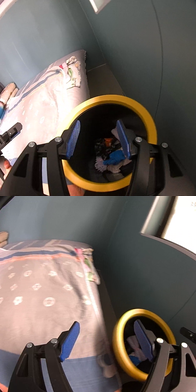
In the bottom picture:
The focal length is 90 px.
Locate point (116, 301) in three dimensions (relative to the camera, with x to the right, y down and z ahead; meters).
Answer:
(0.204, 0.085, 1.004)

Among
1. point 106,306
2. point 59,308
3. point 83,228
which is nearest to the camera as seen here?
point 59,308

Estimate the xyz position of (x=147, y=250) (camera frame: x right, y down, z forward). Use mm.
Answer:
(370, -345, 589)

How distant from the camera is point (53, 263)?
0.526 meters

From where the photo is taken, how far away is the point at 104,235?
1341 mm

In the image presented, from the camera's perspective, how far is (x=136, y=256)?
0.723 m

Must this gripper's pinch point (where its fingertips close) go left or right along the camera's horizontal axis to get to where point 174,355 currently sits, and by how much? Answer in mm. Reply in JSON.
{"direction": "right", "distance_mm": 60}

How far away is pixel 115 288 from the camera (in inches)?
42.15

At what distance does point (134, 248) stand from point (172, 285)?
0.535 meters

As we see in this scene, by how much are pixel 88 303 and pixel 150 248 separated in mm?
602

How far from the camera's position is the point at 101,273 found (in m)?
1.645

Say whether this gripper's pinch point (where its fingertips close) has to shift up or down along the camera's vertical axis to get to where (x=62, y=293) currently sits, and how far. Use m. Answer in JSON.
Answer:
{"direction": "up", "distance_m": 0.043}

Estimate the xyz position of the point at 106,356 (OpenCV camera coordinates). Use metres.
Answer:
(0.022, 0.187, 0.232)

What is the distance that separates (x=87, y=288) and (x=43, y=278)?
23.9 centimetres

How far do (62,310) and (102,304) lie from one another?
0.789 meters

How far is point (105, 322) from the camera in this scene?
0.897m

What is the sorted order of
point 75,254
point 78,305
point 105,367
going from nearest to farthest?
point 105,367, point 78,305, point 75,254

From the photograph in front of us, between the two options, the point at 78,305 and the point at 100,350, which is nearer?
the point at 100,350

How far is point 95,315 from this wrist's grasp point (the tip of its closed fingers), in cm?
22.0

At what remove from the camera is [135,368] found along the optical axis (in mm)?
153

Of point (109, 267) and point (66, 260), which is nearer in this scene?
point (66, 260)

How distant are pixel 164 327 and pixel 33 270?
2.359ft

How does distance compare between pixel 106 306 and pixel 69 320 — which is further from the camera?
pixel 106 306

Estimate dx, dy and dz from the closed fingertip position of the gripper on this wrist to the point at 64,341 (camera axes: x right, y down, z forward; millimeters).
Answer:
(-44, 2, -54)

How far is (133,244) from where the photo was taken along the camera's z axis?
2.520 feet

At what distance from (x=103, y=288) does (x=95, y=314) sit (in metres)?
0.998

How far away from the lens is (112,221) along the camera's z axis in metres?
1.161
